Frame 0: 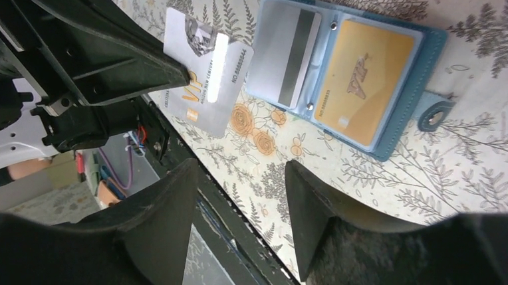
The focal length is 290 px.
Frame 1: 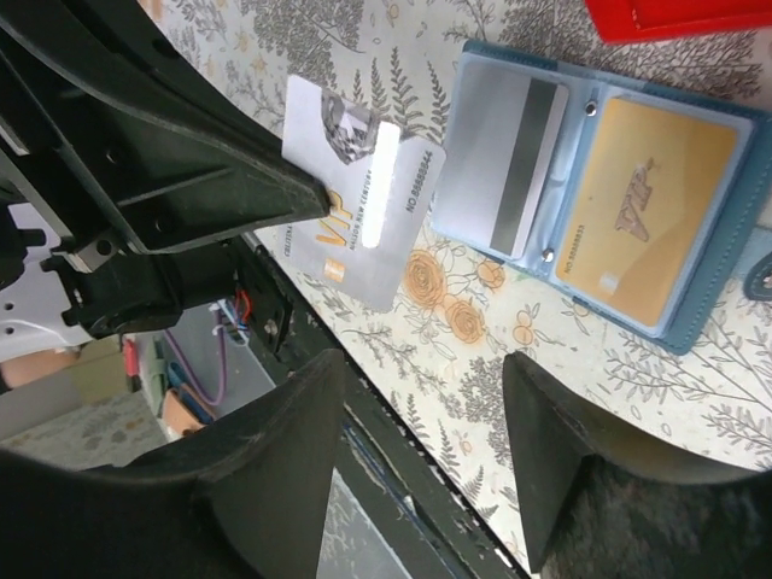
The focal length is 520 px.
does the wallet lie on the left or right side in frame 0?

right

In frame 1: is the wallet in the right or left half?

right

